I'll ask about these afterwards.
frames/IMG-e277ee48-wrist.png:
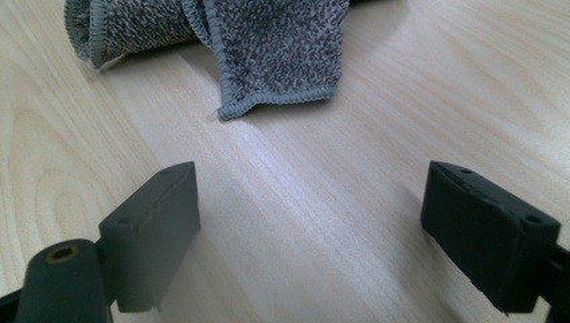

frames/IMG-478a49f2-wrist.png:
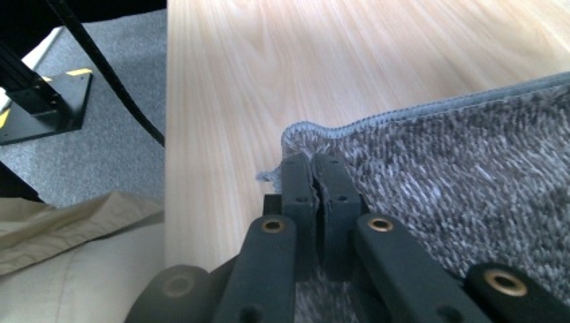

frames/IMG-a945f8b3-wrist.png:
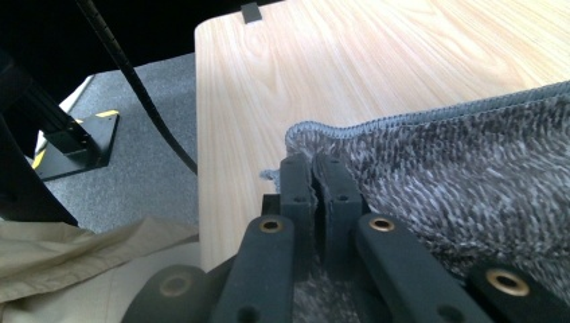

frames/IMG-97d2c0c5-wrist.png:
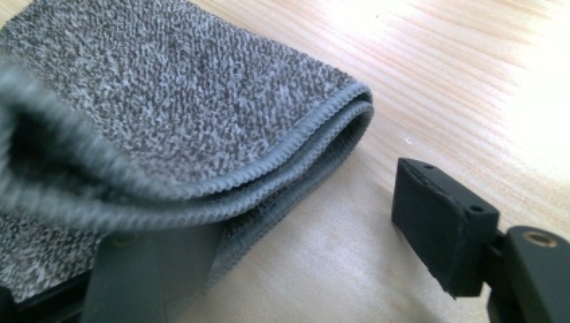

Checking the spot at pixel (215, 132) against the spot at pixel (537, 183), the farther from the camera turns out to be the spot at pixel (537, 183).
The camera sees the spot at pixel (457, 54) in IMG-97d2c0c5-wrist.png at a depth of 0.149 metres.
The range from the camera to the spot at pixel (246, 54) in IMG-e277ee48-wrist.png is 0.122 metres.
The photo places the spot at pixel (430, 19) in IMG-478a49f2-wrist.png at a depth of 0.224 metres.
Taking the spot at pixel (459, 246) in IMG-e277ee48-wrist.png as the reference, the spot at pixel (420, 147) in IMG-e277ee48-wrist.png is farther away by 0.041 metres.
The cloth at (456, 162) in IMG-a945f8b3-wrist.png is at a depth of 0.162 metres.
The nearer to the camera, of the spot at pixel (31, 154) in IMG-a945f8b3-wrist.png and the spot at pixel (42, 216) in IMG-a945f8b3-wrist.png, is the spot at pixel (42, 216) in IMG-a945f8b3-wrist.png.
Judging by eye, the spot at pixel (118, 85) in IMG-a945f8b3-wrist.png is 1.593 metres from the camera.
